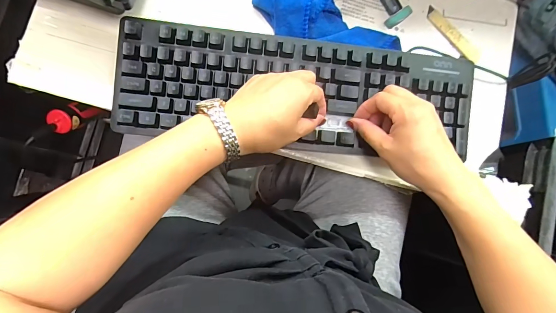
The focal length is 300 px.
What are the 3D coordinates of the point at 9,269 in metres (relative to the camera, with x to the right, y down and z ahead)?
(-0.177, 0.075, 0.198)

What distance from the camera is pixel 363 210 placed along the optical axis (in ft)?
1.48

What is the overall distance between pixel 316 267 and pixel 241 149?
0.412 feet

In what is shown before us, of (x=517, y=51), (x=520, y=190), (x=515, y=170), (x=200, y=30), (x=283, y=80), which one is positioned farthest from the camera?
(x=517, y=51)

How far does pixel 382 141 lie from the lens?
32.6 cm

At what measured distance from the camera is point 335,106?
369 mm

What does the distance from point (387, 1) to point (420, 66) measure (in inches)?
4.37

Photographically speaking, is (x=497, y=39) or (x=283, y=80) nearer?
(x=283, y=80)

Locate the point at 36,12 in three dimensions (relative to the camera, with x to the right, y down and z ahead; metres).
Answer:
(-0.299, -0.179, 0.372)

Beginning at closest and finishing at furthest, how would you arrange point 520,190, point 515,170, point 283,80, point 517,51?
point 283,80 < point 520,190 < point 515,170 < point 517,51

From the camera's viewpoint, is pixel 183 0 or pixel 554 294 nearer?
pixel 554 294

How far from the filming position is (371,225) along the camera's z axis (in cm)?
44.3

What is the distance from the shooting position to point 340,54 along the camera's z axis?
0.36 meters

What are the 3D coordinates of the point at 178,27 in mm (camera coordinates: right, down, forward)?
(-114, -148, 343)

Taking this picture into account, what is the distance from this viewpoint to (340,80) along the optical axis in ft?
1.19

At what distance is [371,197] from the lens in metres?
0.45

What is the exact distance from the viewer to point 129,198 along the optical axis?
0.23 metres

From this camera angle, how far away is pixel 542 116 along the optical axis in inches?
27.60

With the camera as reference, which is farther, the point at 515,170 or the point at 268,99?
the point at 515,170

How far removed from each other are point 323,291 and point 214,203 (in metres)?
0.32

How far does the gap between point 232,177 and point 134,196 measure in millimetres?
815

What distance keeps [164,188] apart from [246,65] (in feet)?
0.58

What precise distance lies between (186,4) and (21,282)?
1.114 ft
